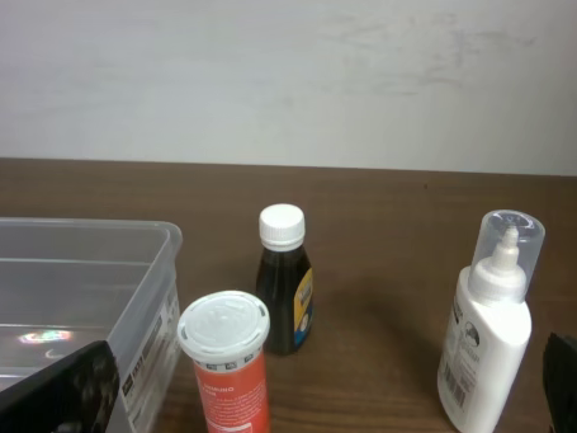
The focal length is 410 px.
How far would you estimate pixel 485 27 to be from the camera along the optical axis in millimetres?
501

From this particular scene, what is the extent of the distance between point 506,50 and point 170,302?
506mm

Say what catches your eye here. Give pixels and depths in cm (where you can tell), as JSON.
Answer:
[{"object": "white cap", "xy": [282, 227], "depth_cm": 26.1}, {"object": "clear cap", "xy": [528, 245]}]

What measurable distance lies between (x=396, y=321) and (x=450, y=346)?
98 millimetres

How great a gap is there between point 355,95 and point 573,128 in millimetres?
307

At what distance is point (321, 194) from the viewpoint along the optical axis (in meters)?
0.544

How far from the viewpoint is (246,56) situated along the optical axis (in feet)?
1.835

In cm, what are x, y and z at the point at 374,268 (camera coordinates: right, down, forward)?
(8.6, 5.1, 40.3)

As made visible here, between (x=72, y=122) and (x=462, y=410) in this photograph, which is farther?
(x=72, y=122)

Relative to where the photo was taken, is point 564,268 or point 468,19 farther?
point 468,19

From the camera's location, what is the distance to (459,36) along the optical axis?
51.2 centimetres

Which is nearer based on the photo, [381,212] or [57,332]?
[57,332]

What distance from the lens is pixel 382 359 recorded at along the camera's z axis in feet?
1.005

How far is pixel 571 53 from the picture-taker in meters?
0.498

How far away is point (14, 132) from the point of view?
65.4 centimetres

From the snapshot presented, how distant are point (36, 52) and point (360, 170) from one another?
1.599 ft

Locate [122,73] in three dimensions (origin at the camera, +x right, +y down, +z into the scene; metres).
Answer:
(-0.233, -0.202, 0.590)

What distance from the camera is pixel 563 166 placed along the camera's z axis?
0.572 m
